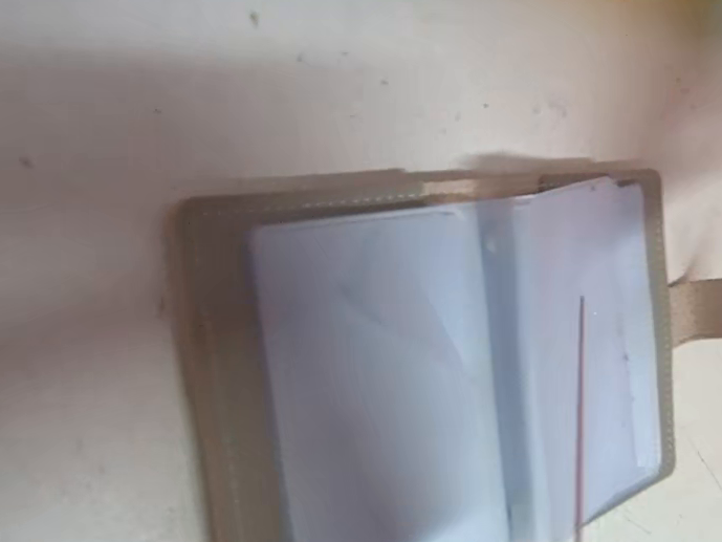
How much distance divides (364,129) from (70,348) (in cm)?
7.2

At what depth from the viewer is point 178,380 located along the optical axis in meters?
0.153

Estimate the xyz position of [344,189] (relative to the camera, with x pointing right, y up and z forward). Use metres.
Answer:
(-0.002, 0.017, 0.170)

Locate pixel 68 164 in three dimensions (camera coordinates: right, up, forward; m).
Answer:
(-0.047, 0.017, 0.143)

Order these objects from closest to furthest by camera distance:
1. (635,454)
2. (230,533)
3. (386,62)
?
(230,533) → (386,62) → (635,454)

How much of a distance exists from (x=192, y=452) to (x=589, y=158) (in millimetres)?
136

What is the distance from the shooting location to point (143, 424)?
0.151 meters

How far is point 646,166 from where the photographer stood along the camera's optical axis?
9.01 inches

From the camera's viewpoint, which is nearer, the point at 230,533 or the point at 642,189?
the point at 230,533

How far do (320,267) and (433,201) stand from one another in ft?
0.117

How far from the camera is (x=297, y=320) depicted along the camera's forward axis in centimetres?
16.1

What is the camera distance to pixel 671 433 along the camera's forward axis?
0.758 ft

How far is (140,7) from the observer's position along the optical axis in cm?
14.8

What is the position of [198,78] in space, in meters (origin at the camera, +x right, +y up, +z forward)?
(-0.029, 0.035, 0.153)

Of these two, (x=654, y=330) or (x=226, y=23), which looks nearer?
(x=226, y=23)

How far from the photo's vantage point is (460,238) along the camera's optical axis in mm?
178

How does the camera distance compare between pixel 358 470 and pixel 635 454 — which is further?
pixel 635 454

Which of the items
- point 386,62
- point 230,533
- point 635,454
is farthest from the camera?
point 635,454

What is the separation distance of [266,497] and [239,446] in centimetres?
1.2

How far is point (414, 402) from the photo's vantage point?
0.565 feet

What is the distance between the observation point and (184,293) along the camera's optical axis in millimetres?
153

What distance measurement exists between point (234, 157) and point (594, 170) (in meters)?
0.114
